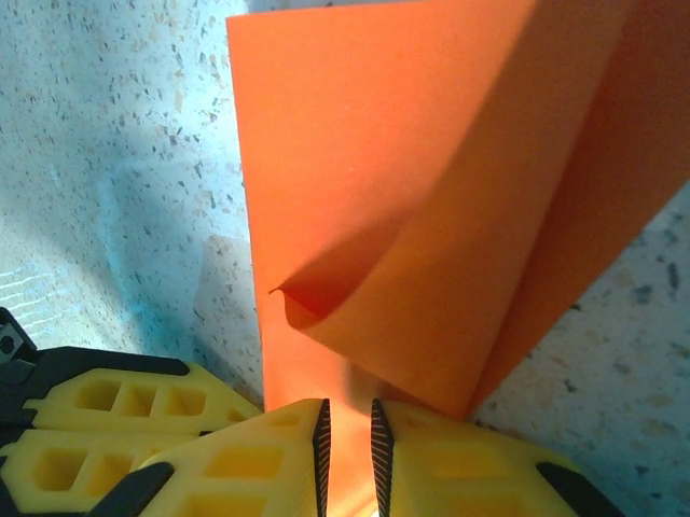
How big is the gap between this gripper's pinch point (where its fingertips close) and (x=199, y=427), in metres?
0.046

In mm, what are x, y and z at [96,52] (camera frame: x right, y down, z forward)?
(-76, -64, 126)

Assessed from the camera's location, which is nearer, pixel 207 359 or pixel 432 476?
pixel 432 476

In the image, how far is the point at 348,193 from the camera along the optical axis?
7.6cm

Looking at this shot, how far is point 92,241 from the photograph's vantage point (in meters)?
0.180

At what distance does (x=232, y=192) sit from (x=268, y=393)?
5.5 cm

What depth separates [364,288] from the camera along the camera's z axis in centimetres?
7.9

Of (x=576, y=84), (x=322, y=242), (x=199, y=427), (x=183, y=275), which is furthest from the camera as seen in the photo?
(x=183, y=275)

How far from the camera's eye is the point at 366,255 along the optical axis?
0.256 feet

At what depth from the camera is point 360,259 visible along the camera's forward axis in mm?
79

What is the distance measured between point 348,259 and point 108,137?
0.349 feet

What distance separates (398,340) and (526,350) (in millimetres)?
23

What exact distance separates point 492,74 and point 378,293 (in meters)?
0.040

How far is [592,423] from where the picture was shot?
63 millimetres

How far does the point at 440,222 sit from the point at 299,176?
31 mm

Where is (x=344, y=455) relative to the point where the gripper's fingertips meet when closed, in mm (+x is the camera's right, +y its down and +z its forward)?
(-2, 12, 9)

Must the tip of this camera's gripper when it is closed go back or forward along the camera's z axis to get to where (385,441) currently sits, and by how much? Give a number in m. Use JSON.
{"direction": "back", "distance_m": 0.018}

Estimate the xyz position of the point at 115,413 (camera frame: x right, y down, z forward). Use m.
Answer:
(-0.061, 0.040, 0.110)

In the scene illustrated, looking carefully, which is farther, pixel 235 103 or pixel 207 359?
pixel 207 359

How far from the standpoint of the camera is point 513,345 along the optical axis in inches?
2.62

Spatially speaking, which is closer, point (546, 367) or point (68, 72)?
point (546, 367)

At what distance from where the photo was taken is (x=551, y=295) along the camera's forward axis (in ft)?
0.198

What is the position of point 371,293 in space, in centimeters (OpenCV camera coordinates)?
(0.5, 0.6, 7.9)

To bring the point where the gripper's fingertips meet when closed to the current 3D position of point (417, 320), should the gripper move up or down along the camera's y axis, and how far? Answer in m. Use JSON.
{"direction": "up", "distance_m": 0.024}

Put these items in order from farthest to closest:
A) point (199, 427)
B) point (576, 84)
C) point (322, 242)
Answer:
point (199, 427) > point (322, 242) > point (576, 84)

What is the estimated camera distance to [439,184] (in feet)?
0.210

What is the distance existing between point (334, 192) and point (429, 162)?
2.0 cm
